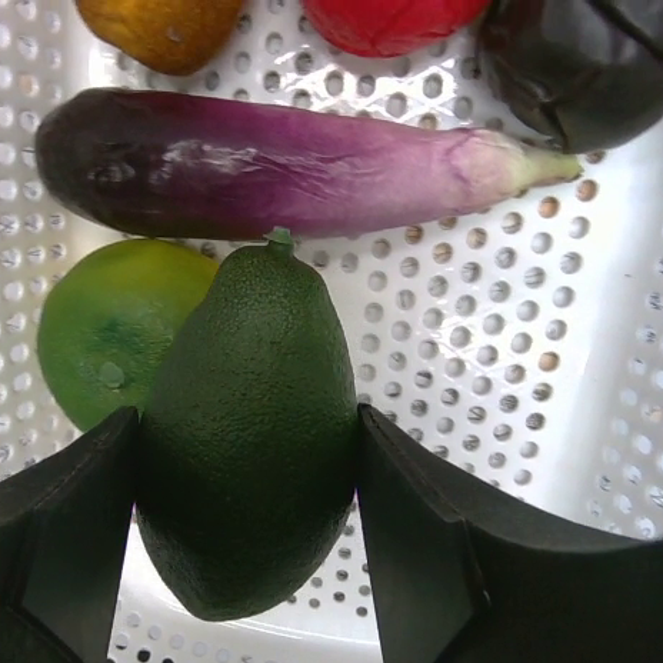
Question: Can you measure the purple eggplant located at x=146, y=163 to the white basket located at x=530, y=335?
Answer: 14.4 centimeters

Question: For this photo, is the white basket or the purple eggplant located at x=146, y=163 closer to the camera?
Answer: the purple eggplant

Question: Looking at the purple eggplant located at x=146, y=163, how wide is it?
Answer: 3.5 centimeters

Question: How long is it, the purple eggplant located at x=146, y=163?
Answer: 15.0 centimeters

